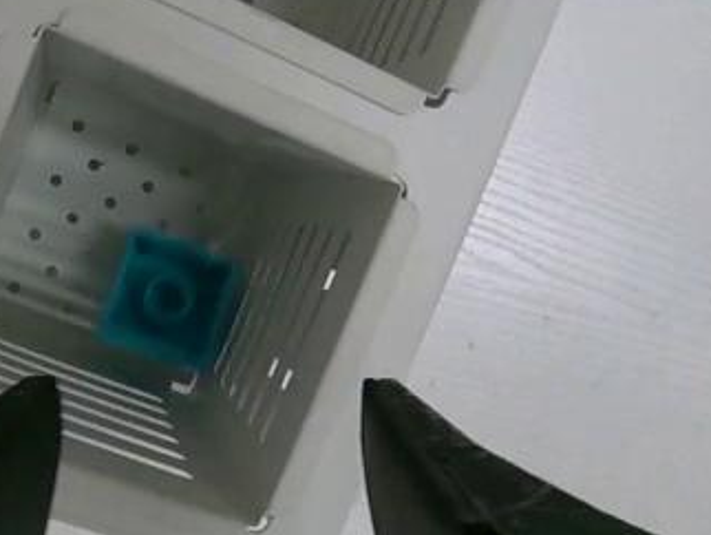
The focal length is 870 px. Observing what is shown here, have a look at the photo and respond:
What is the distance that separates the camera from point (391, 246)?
0.576ft

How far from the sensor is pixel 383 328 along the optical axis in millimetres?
176

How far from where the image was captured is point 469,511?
0.288 ft

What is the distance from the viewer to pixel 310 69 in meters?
0.166

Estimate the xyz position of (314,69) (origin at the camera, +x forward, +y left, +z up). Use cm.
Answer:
(16.7, 0.8, 3.8)

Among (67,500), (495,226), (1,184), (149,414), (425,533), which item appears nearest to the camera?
(425,533)

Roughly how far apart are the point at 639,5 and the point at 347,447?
23.3cm

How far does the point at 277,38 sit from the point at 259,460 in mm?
88

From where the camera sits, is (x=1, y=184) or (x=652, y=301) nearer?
(x=1, y=184)

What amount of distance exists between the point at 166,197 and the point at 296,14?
0.239 feet

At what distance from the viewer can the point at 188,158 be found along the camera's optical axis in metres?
0.279

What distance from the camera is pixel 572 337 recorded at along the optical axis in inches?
13.46

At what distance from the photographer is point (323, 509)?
17.5 centimetres

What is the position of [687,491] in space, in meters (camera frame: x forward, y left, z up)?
(0.366, -0.134, -0.091)

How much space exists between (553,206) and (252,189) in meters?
0.117

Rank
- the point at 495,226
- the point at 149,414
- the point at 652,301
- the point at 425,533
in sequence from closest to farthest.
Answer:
the point at 425,533 < the point at 149,414 < the point at 495,226 < the point at 652,301

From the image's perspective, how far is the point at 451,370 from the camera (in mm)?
327

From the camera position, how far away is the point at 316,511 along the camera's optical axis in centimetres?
17.4

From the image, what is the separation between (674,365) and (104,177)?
23.2 centimetres

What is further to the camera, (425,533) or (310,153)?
(310,153)

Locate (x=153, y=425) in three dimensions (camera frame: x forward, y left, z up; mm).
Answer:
(214, 51, -40)
